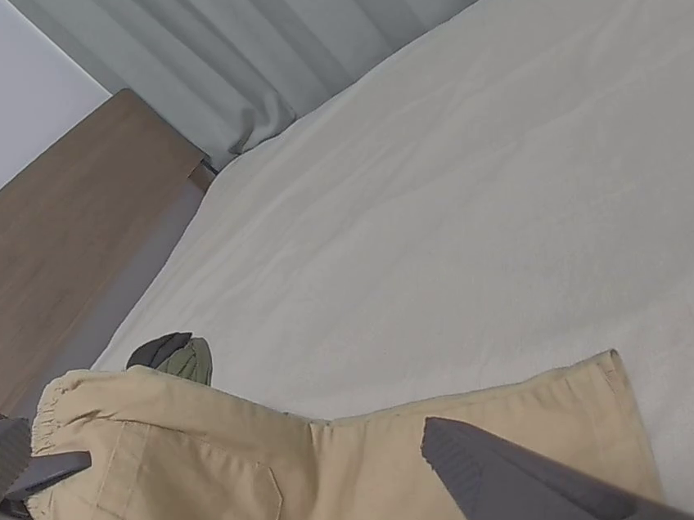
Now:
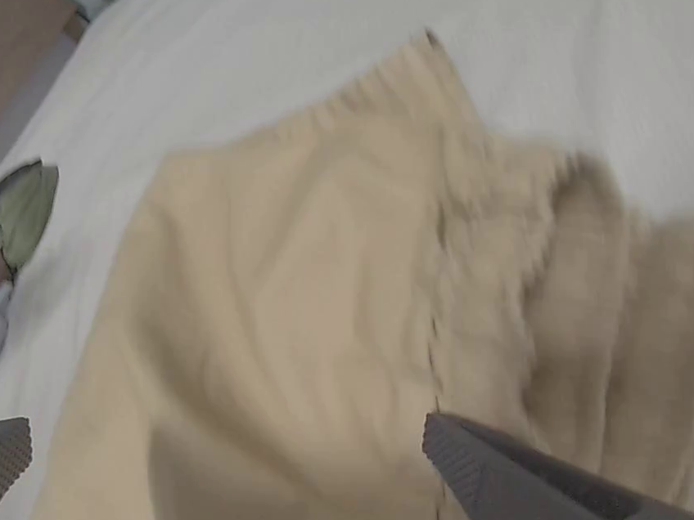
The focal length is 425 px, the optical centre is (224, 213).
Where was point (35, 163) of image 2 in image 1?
[185, 337]
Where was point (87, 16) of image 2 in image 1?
[213, 167]
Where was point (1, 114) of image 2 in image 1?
[130, 259]
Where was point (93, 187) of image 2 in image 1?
[260, 390]
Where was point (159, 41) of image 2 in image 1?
[311, 234]
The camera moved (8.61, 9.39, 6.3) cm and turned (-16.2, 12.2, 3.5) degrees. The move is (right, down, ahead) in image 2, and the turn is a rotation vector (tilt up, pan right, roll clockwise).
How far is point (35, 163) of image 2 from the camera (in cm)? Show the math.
Same point in image 1: (185, 337)
Lens distortion: too large to triangulate
Depth by eye: about 60.1 cm
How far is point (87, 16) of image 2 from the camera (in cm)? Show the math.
Same point in image 1: (213, 167)
Lens distortion: too large to triangulate
Depth by eye: about 134.1 cm
